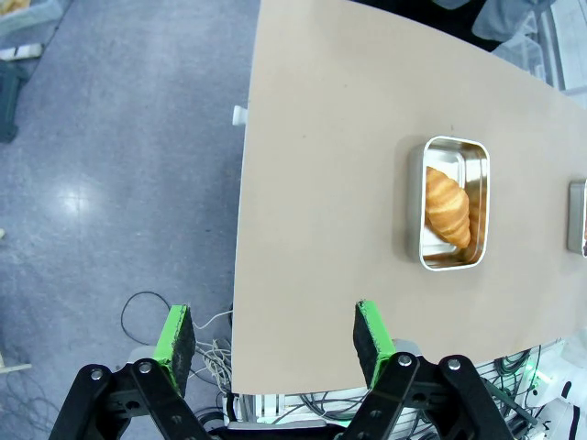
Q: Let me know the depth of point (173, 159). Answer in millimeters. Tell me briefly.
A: Roughly 1263 mm from the viewpoint.
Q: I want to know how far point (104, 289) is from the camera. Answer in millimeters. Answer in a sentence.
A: The depth is 1260 mm.
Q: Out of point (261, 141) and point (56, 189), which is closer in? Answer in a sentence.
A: It's point (261, 141).
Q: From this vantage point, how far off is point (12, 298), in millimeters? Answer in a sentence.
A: It's about 1168 mm away.
